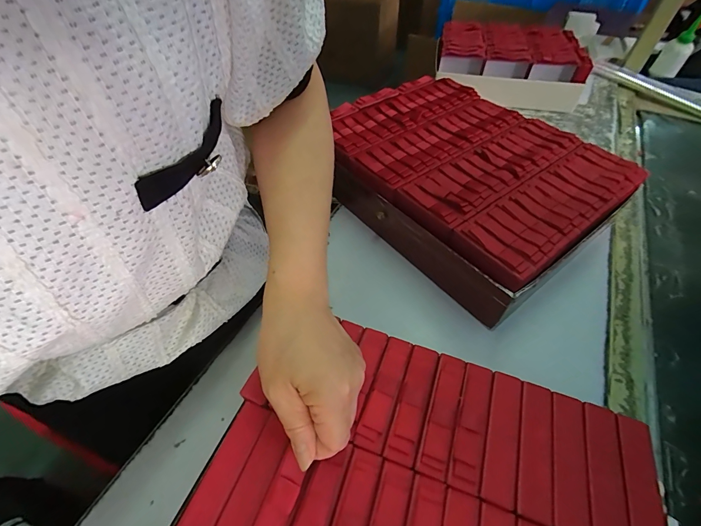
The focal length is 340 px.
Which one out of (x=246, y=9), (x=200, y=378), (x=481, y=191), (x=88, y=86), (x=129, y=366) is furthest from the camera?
(x=481, y=191)

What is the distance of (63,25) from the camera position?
117 millimetres

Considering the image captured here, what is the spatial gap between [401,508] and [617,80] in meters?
1.044

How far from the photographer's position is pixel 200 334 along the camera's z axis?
29.7cm

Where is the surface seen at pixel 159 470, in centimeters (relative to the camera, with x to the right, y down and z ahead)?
(-17.5, 19.0, 30.8)

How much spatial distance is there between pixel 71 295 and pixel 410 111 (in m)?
0.512

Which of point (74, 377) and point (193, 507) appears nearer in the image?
point (193, 507)

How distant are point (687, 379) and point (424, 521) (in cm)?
35.2

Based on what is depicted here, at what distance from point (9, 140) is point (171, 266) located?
97 millimetres

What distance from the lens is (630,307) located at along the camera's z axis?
422 millimetres

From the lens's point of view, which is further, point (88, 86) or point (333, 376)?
point (333, 376)

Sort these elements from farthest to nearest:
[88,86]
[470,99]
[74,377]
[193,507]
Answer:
[470,99], [74,377], [193,507], [88,86]

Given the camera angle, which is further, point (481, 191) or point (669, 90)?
point (669, 90)

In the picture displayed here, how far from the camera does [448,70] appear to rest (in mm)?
717

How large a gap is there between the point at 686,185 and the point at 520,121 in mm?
368

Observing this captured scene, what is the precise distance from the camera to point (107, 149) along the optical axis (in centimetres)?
14.2

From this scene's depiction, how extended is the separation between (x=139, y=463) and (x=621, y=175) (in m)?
0.625

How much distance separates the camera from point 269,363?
0.213 m

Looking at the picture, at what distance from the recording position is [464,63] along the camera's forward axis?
707mm

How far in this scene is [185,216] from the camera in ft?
0.637

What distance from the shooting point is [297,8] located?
0.208 metres

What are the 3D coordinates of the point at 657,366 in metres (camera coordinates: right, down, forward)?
(0.347, 0.117, 0.381)

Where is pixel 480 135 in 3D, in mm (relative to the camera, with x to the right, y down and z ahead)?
(194, -189, 501)
